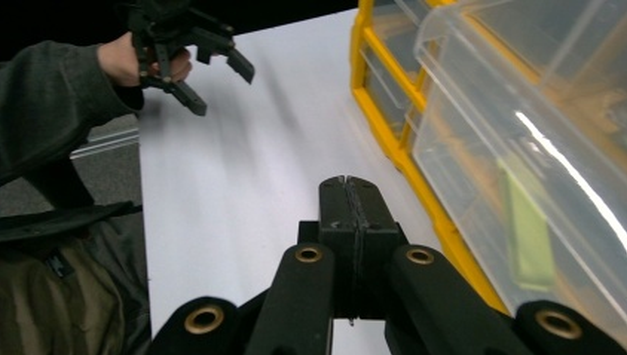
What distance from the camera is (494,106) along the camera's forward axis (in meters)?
0.225

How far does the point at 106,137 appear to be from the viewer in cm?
127.9

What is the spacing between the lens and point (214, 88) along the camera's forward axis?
0.523 metres

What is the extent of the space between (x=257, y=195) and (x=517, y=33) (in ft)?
1.020

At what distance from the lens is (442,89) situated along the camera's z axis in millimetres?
268

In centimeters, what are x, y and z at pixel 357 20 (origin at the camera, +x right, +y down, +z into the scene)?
(5.4, -19.4, 39.7)

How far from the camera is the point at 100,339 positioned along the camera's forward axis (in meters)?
0.403

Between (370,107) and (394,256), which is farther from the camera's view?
(370,107)

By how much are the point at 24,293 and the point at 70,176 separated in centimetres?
23.7

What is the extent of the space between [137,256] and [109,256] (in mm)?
38

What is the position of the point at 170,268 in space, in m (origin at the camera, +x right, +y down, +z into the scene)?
(-0.162, 0.103, 0.364)

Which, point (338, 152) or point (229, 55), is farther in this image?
point (338, 152)

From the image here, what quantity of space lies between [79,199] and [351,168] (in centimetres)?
49.6

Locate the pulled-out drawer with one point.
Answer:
(520, 170)

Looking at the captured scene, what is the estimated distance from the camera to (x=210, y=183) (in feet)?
1.394

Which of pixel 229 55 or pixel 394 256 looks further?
pixel 229 55

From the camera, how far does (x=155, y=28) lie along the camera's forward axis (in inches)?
13.53

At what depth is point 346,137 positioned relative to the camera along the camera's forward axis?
45.8cm
